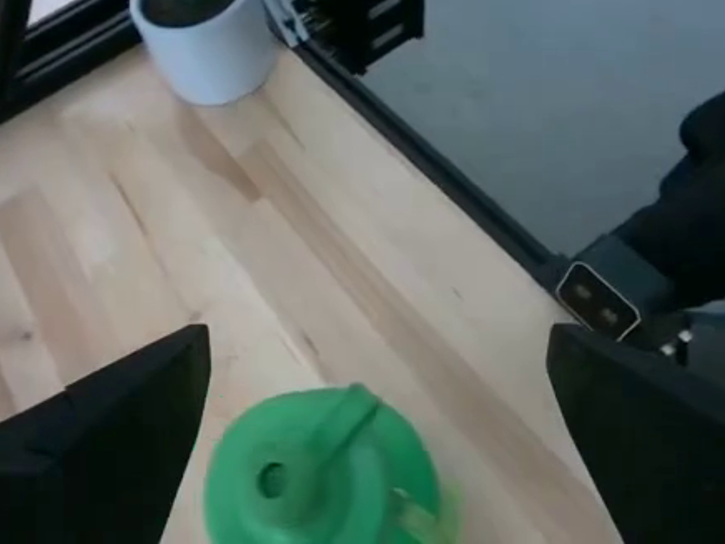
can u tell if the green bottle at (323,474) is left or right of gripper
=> Easy: left.
